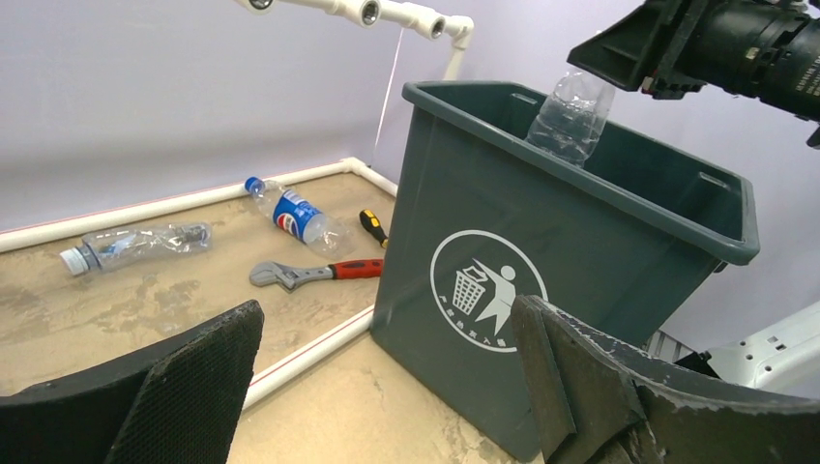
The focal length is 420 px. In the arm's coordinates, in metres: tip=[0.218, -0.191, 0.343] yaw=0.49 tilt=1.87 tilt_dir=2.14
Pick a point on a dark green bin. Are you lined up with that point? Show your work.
Dark green bin: at (622, 229)
Where the gripper would land if it went straight down: below the image
Offset right in the image ≈ 0.172 m
Offset up in the image ≈ 0.157 m
Image right, in the arm's axes = (cos(yaw), sin(yaw)) = (cos(0.49), sin(0.49)) = (0.882, 0.471)
Image up, in the arm's axes = (-sin(yaw), cos(yaw)) = (-0.471, 0.882)
Move = offset right · image right + offset up · image up = 0.172 · (0.882, 0.471) + 0.157 · (-0.471, 0.882) = (0.078, 0.219) m
New position = tip + move = (0.218, -0.191) + (0.078, 0.219) = (0.296, 0.028) m
Length of the move = √(0.078² + 0.219²) = 0.232 m
Lined up (within 0.02 m)? 0.232 ≥ 0.02, so no
